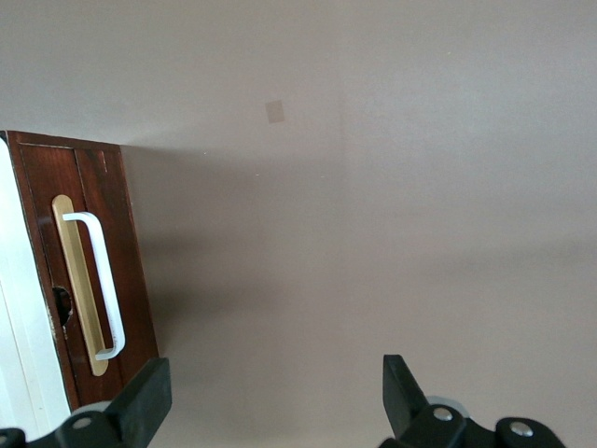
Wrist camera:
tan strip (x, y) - (x=80, y=286)
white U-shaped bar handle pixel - (x=107, y=288)
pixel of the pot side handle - Not in the image
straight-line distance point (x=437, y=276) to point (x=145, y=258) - 454 mm
